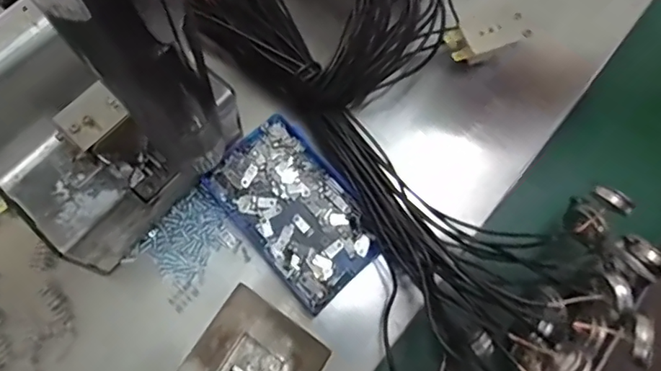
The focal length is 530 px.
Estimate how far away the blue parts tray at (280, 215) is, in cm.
34.6
